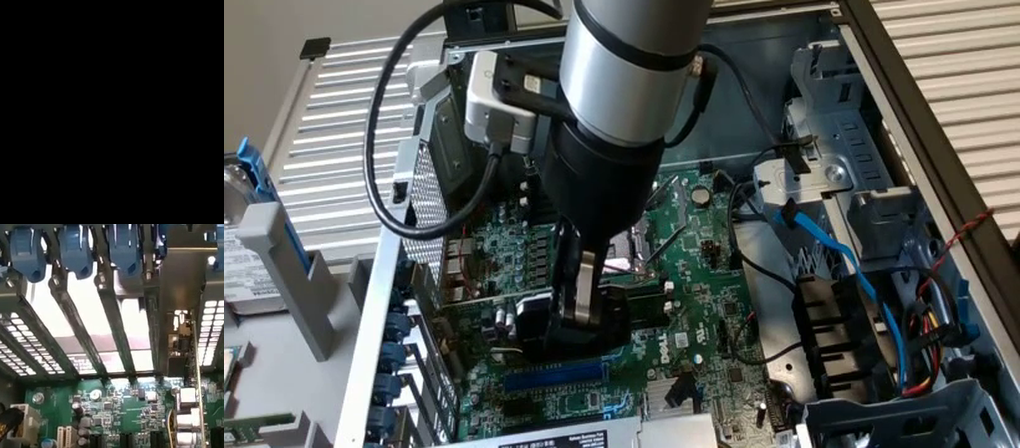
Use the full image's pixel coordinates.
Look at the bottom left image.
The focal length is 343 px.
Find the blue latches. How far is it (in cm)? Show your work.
Location: (75, 250)
Edges: (60, 253), (90, 249)
Span in the image = sqrt((90 - 60)**2 + (253 - 249)**2) = 30 px
Physical span ~ 1.2 cm
Depth = focal length * physical span / span in the image = 343 * 1.2 / 30 = 13.7 cm
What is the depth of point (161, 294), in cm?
15.5
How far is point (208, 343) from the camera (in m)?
0.20
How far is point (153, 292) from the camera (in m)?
0.15
